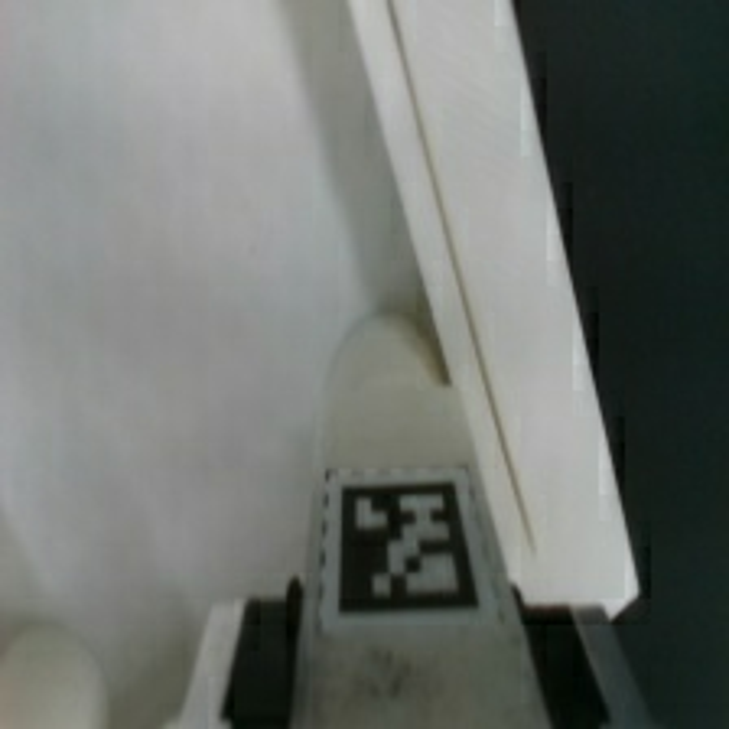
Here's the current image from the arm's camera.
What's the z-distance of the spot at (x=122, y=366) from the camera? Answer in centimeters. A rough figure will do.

14

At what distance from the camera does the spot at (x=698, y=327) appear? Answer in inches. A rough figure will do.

6

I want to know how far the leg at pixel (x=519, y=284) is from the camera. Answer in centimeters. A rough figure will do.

11

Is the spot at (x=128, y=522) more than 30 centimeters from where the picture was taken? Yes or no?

No

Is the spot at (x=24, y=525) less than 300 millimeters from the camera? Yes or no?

Yes

